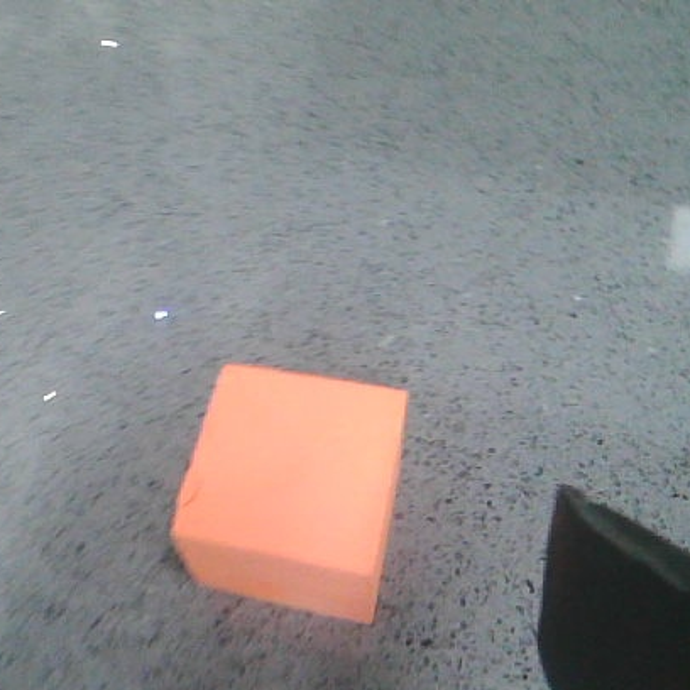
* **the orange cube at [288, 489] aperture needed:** 2.4 inches.
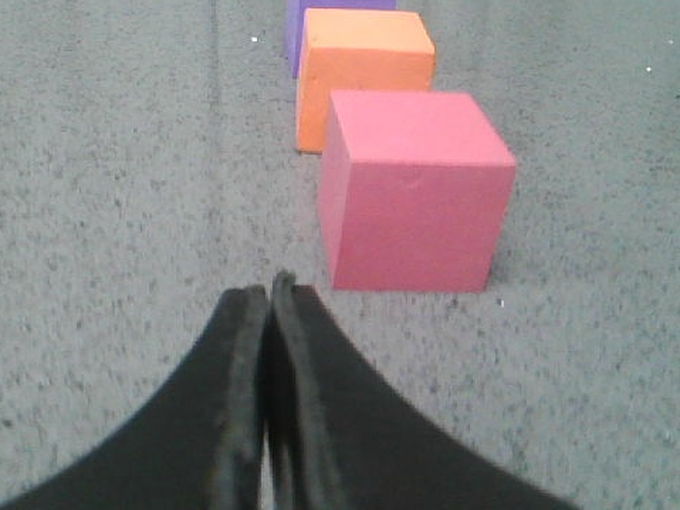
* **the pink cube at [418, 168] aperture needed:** 3.1 inches.
